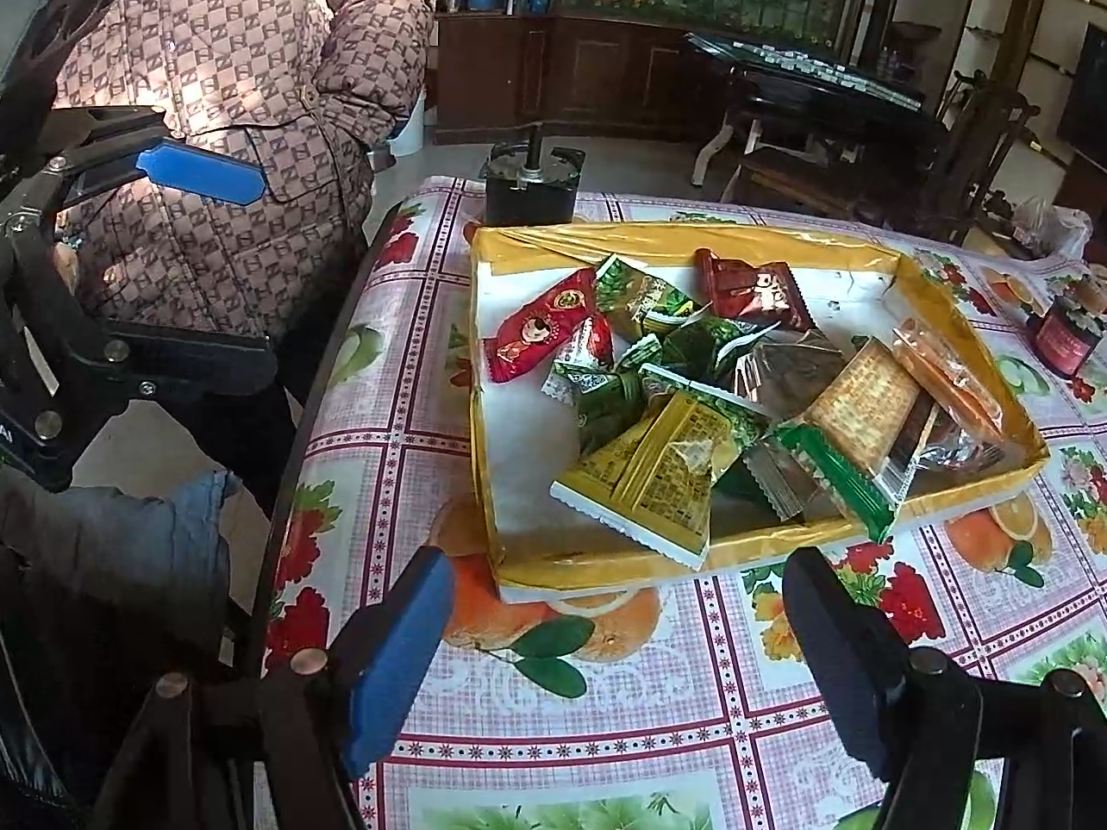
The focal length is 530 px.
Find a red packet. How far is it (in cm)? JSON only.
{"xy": [545, 321], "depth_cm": 23.0}
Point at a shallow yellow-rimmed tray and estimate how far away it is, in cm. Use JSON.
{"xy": [511, 425], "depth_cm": 22.5}
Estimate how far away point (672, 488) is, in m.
0.163
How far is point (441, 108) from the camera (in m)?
2.328
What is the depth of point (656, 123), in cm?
266.0
